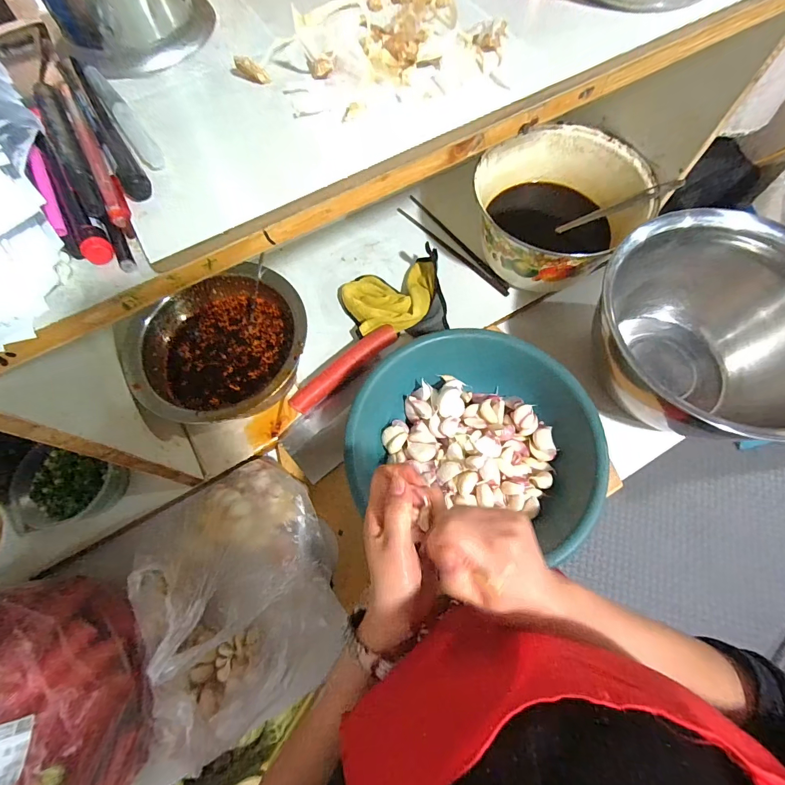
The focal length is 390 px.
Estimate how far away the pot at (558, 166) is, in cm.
57.2
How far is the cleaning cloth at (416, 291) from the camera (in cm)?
57.9
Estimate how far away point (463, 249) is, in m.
0.636
